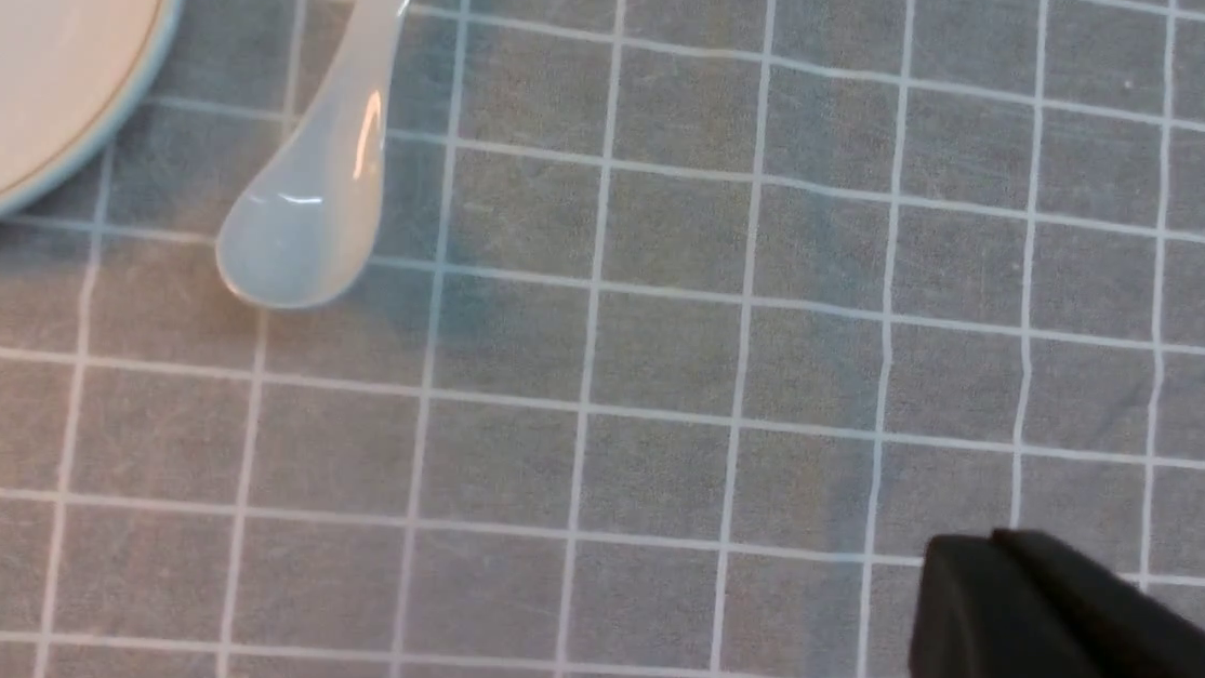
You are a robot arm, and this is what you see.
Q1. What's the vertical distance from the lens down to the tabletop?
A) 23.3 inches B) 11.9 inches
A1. B

